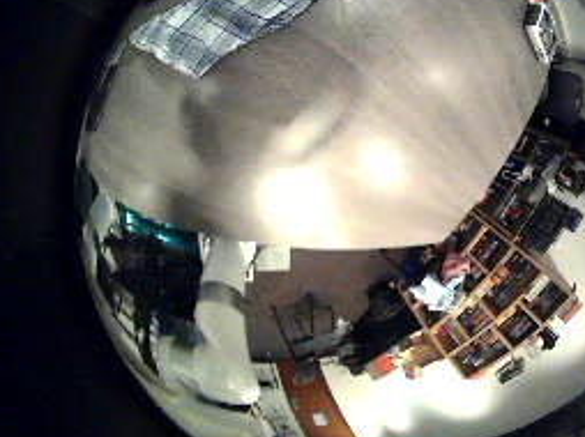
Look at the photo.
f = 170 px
> Which would the camera see as farther away: pixel (392,54) or pixel (528,270)? Return JSON.
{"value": "pixel (528,270)"}
> Could you estimate how far pixel (413,37) is from the camera? (in inches) Round it. Return JSON.
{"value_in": 5}
> camera to pixel (307,240) distance pls
(in inches) Round it. Return JSON.
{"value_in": 13}
> distance camera pixel (452,120)
(in inches) Round it. Return JSON.
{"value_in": 7}
